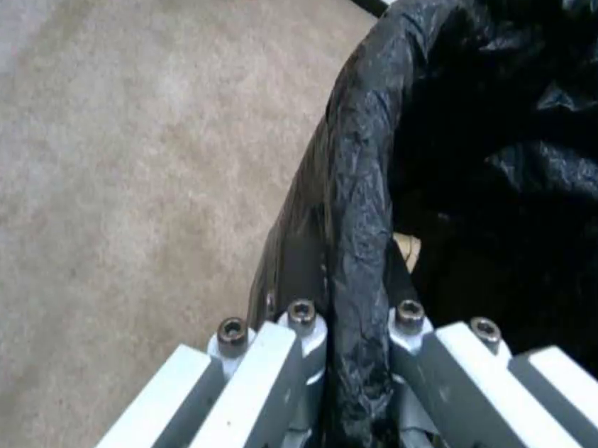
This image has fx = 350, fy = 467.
**Question:** Is the trash bin located at <516, 118> less than 0.4 metres away from where the picture was taken?
**Answer:** yes

**Question:** How far is the trash bin located at <516, 118> from point <305, 310>? I need it in m.
**Answer:** It comes to 0.164 metres.

**Question:** distance camera point <316, 80>
I need it in m.
**Answer:** 0.888 metres or so.

**Question:** Answer this for the image: point <305, 310> closer to the camera than point <1, 210>?
**Answer:** yes

**Question:** Is point <545, 32> in front of point <352, 273>, as seen from the camera?
**Answer:** no

**Question:** How far away from the viewer does point <13, 390> sit? I need it in m.
**Answer:** The camera is 0.354 metres from point <13, 390>.

**Question:** I need the actual distance from point <1, 210> to point <352, 273>, not the on-screen one. I need it in m.
**Answer:** They're about 0.510 metres apart.

**Question:** distance camera point <74, 364>
I need it in m.
**Answer:** Somewhere near 0.388 metres.

